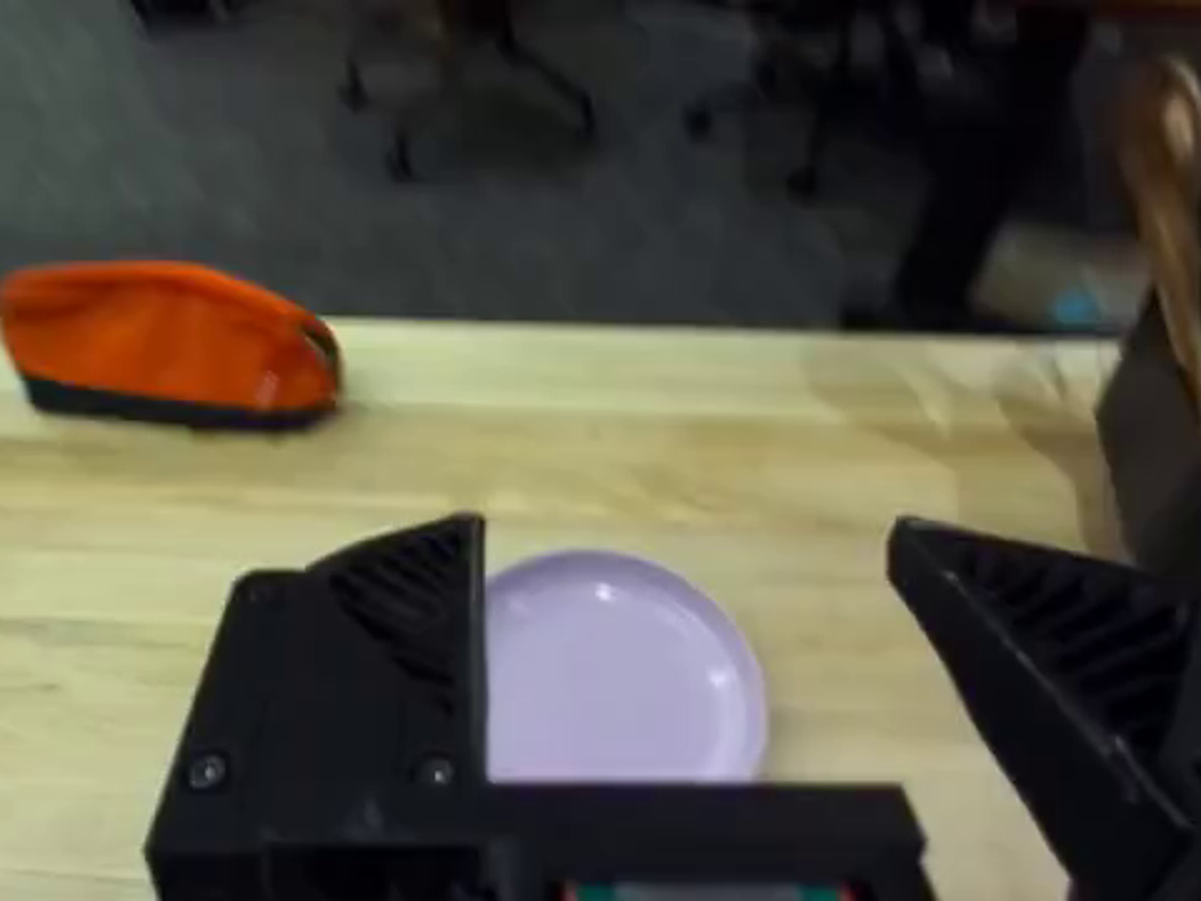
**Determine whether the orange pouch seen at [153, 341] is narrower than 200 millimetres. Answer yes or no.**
Yes

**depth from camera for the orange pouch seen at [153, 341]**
60.5 centimetres

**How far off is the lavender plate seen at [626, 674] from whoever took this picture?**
49.9 centimetres

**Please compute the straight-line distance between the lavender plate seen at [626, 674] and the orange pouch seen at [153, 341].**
37.2 centimetres

